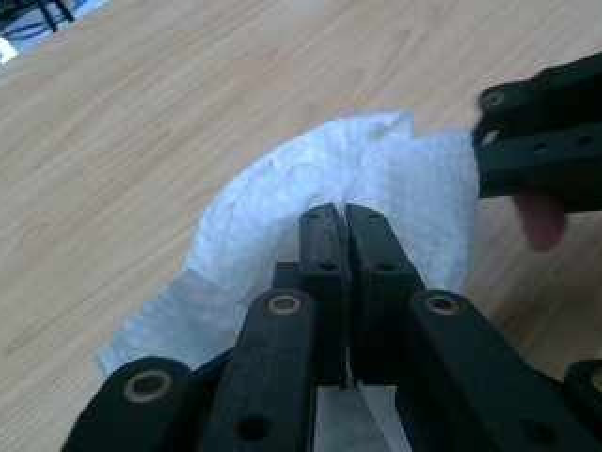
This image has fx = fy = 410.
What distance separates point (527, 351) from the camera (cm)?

About 16.5 cm

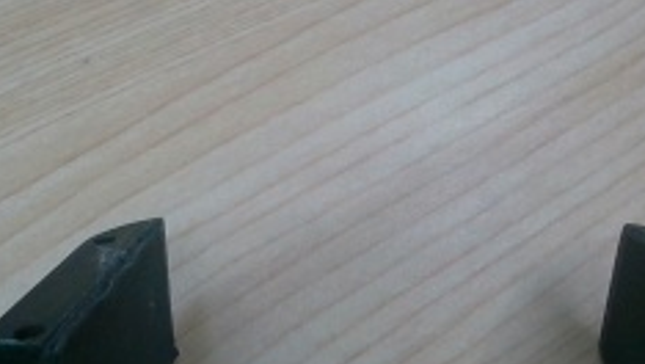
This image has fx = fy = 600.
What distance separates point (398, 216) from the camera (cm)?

About 11.4 cm

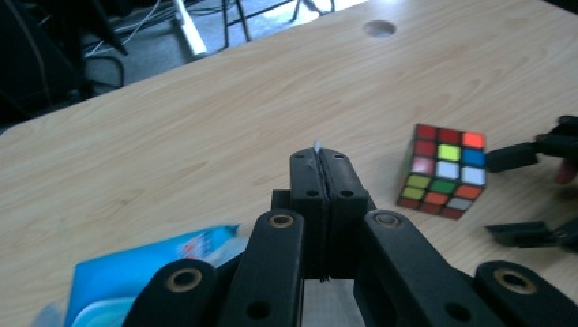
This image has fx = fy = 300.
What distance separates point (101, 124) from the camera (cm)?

About 38.3 cm

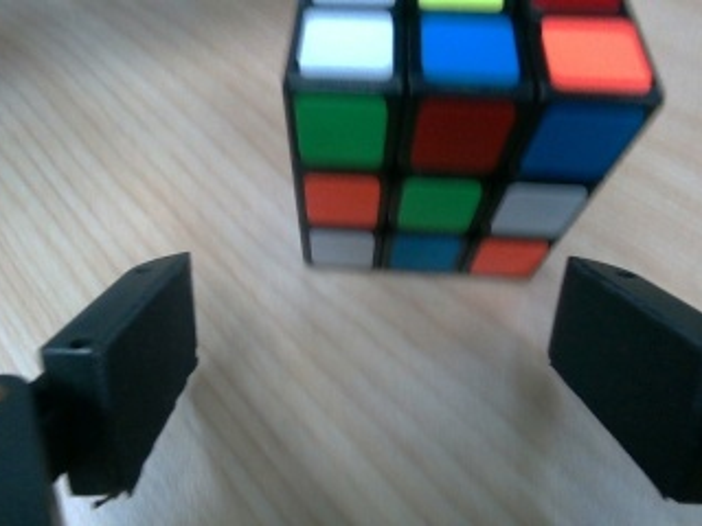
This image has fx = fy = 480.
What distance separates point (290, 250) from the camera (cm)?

About 12.0 cm

